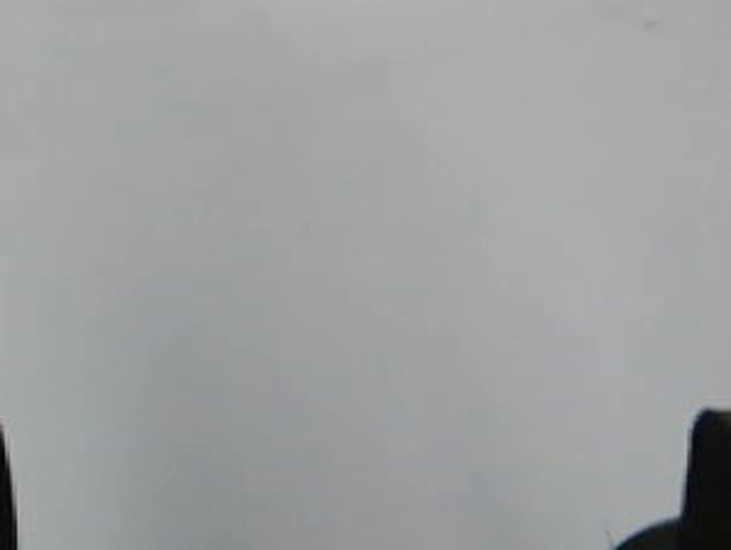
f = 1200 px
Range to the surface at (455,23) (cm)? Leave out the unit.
45.4
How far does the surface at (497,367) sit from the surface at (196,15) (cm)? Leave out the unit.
17.1
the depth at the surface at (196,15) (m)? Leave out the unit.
0.444
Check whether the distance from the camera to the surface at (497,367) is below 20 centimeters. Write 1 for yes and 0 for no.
0
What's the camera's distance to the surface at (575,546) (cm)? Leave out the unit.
38.6
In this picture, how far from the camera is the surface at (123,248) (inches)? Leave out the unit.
16.1
